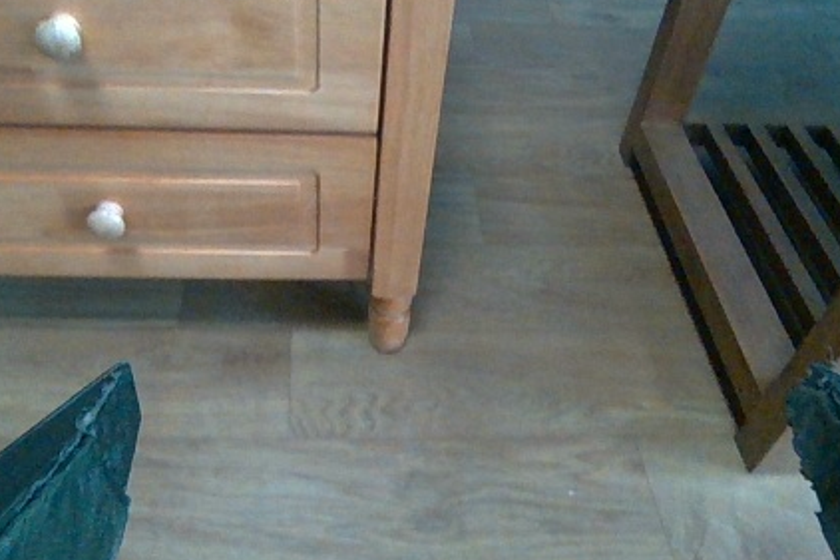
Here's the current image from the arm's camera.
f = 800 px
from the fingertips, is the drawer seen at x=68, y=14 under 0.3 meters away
No
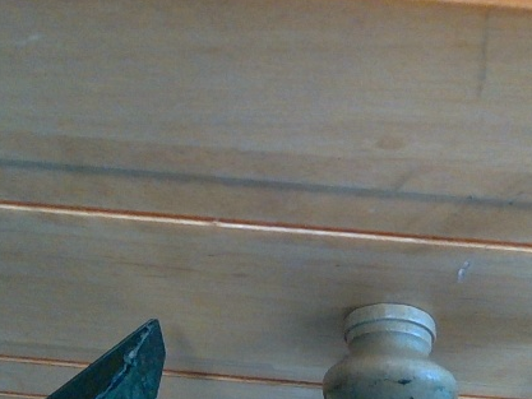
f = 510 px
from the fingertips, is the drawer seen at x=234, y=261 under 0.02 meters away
No
